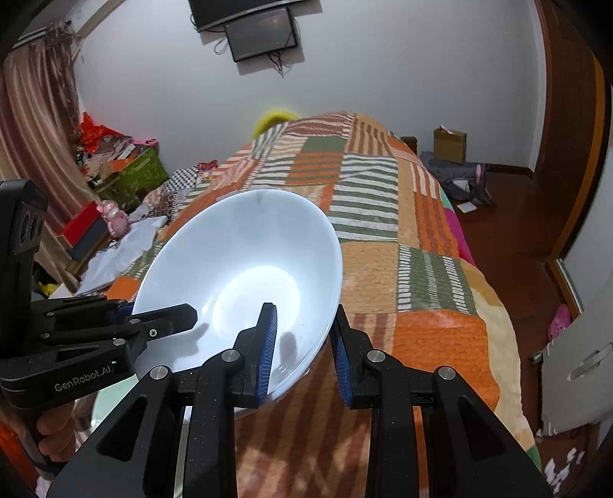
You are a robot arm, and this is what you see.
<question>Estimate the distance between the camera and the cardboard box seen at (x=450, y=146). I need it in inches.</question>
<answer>Approximately 41.5 in.</answer>
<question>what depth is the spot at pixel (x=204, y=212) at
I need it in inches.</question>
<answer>It's about 6.8 in away.</answer>
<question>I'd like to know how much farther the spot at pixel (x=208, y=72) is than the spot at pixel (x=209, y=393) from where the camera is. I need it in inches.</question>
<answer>by 41.3 in</answer>
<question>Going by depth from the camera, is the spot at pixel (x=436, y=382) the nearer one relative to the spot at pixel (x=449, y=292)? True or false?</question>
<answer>True.</answer>
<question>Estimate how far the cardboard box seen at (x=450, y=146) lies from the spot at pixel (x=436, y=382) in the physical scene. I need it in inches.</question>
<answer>About 57.0 in, straight-line.</answer>
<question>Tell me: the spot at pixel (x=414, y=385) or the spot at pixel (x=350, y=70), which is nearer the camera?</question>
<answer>The spot at pixel (x=414, y=385), by the look of it.</answer>
